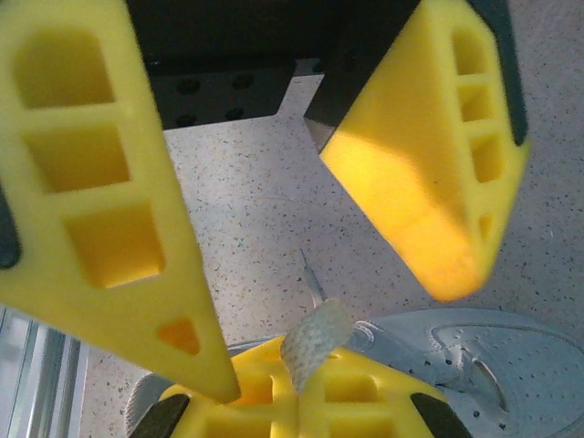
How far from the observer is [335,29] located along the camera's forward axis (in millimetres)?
98

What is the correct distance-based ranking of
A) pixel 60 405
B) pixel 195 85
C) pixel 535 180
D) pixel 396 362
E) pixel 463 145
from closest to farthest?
pixel 463 145 → pixel 195 85 → pixel 396 362 → pixel 60 405 → pixel 535 180

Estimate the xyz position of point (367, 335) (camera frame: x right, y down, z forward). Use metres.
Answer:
(0.048, 0.073, 0.231)

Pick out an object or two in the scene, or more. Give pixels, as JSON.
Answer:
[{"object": "pale lace", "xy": [315, 342]}]

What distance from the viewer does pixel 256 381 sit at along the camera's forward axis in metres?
0.072

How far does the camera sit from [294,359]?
0.233 ft

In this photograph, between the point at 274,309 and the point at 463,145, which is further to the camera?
the point at 274,309

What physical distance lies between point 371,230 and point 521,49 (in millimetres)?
304

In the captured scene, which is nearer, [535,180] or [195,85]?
[195,85]

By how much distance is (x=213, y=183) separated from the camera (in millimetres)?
378

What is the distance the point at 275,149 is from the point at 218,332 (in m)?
0.351

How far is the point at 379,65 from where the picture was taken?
8.7 centimetres

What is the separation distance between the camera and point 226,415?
58 millimetres

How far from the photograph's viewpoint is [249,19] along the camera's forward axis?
0.085m

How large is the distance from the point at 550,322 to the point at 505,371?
0.347ft

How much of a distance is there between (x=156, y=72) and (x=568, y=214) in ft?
1.191

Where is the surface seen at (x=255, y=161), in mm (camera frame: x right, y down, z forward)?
(-41, -67, 386)

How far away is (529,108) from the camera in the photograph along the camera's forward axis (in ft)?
1.240
